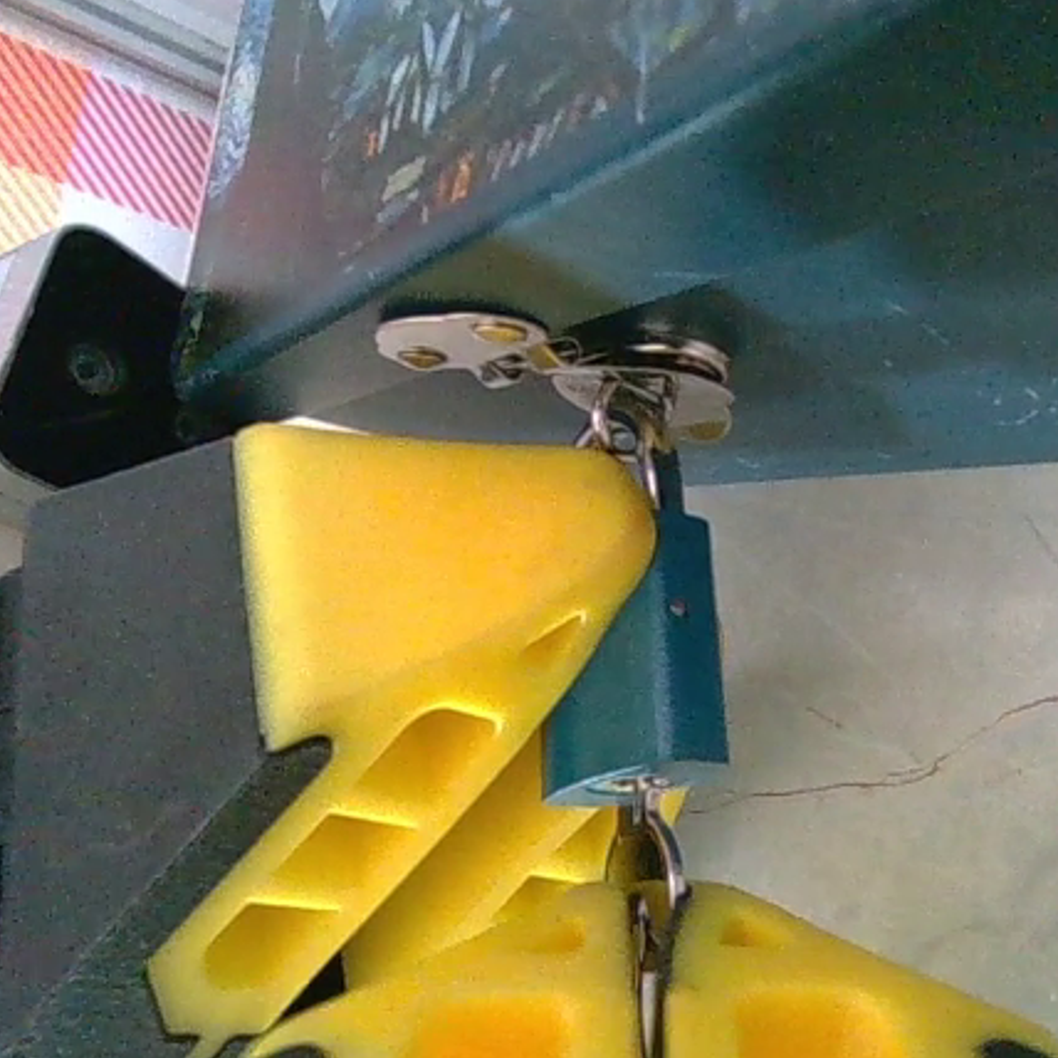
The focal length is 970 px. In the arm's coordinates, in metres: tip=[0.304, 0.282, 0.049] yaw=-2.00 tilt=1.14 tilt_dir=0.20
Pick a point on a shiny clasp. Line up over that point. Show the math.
Shiny clasp: at (552, 352)
Where the gripper would land: (903, 936)
Error right in the image ≈ 0.012 m (as if seen from straight overhead; perspective puts the point's pixel left of the landing spot)
Error up in the image ≈ 0.051 m
Image right, in the arm's axes = (cos(yaw), sin(yaw)) = (cos(-2.00), sin(-2.00)) = (-0.416, -0.909)
Image up, in the arm's axes = (-sin(yaw), cos(yaw)) = (0.909, -0.416)
Move = error right × image right + error up × image up = 0.012 × (-0.416, -0.909) + 0.051 × (0.909, -0.416) = (0.041, -0.032) m
Target = tip + move = (0.304, 0.282) + (0.041, -0.032) = (0.345, 0.250) m
Distance to move = √(0.041² + (-0.032)²) = 0.052 m
Already lined up (within 0.02 m)? 0.052 ≥ 0.02, so no
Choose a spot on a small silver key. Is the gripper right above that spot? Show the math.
Small silver key: at (646, 802)
Where the gripper would land: (903, 936)
Error right in the image ≈ 0.004 m
Error up in the image ≈ 0.012 m
Image right, in the arm's axes = (cos(yaw), sin(yaw)) = (cos(-2.00), sin(-2.00)) = (-0.416, -0.909)
Image up, in the arm's axes = (-sin(yaw), cos(yaw)) = (0.909, -0.416)
Move = error right × image right + error up × image up = 0.004 × (-0.416, -0.909) + 0.012 × (0.909, -0.416) = (0.009, -0.009) m
Target = tip + move = (0.304, 0.282) + (0.009, -0.009) = (0.313, 0.273) m
Distance to move = √(0.009² + (-0.009)²) = 0.013 m
Lined up (within 0.02 m)? 0.013 < 0.02, so yes
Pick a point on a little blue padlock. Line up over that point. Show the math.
Little blue padlock: at (641, 671)
Where the gripper would land: (903, 936)
Error right in the image ≈ 0.012 m (as if seen from straight overhead; perspective puts the point's pixel left of the landing spot)
Error up in the image ≈ 0.022 m
Image right, in the arm's axes = (cos(yaw), sin(yaw)) = (cos(-2.00), sin(-2.00)) = (-0.416, -0.909)
Image up, in the arm's axes = (-sin(yaw), cos(yaw)) = (0.909, -0.416)
Move = error right × image right + error up × image up = 0.012 × (-0.416, -0.909) + 0.022 × (0.909, -0.416) = (0.015, -0.020) m
Target = tip + move = (0.304, 0.282) + (0.015, -0.020) = (0.319, 0.262) m
Distance to move = √(0.015² + (-0.020)²) = 0.025 m
Already lined up (within 0.02 m)? 0.025 ≥ 0.02, so no
